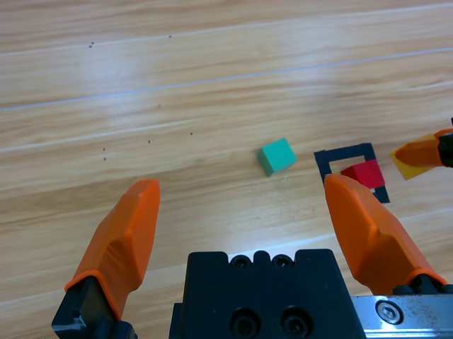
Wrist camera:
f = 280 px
(1) The gripper is over the red cube at 367,173 and must go to the green cube at 276,157. Which way across the image should it move, right or left?
Solution: left
(2) If you packed items into a bag while scanning the picture left to right, would the red cube at 367,173 go in after the green cube at 276,157?
Solution: yes
